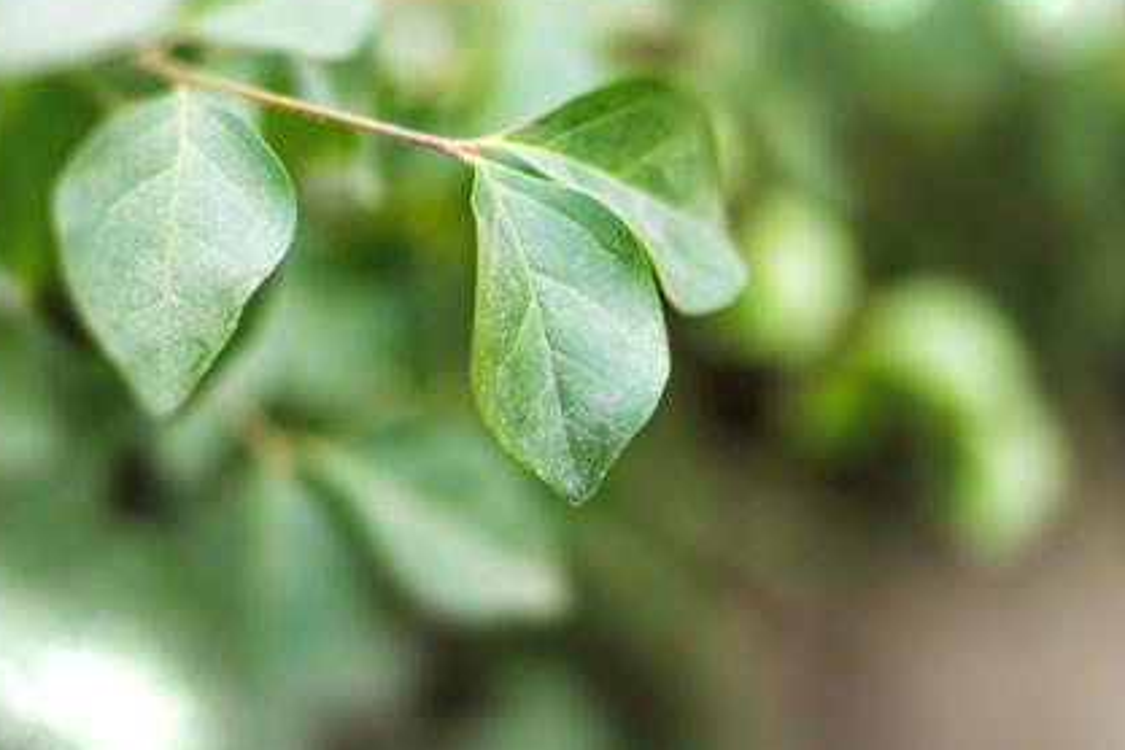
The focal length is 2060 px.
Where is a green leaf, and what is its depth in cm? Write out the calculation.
Position in the image: (562, 330)
Opposite edges: (535, 179), (589, 497)
Apparent size = √((589 - 535)² + (497 - 179)²) = 323 px
Physical size ≈ 3.8 cm
Depth = focal length · physical size / apparent size = 2060 · 3.8 / 323 = 24.2 cm
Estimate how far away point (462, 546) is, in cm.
35.9
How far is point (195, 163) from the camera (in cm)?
24.5
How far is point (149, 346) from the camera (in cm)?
24.1
